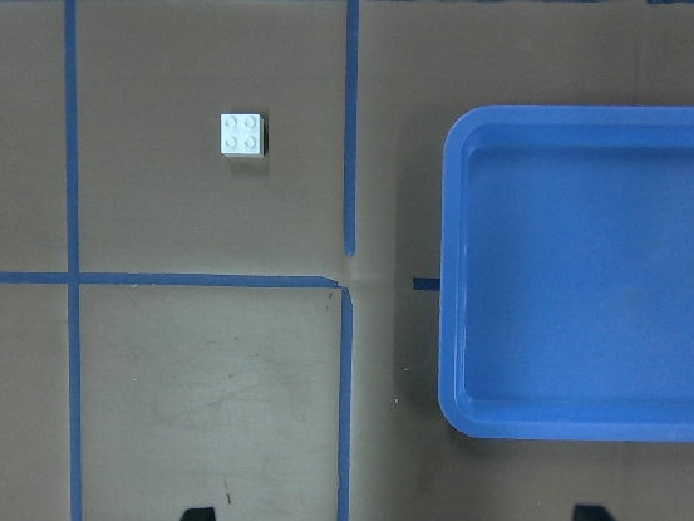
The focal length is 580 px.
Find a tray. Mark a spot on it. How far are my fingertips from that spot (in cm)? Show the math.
Where the fingertips would meet: pixel (397, 512), depth ≈ 16.0 cm
Tray: pixel (595, 245), depth ≈ 49.1 cm
Ahead = object depth - fingertip depth = 49.1 - 16.0 = 33.1 cm
Right of the fingertips ≈ 19.3 cm
Down from the fingertips ≈ -10.7 cm
Distance = sqrt(ahead^2 + right^2 + down^2) = sqrt(33.1^2 + 19.3^2 + (-10.7)^2) = 39.8 cm
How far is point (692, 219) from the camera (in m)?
0.487
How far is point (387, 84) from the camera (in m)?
0.490
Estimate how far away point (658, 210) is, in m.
0.488
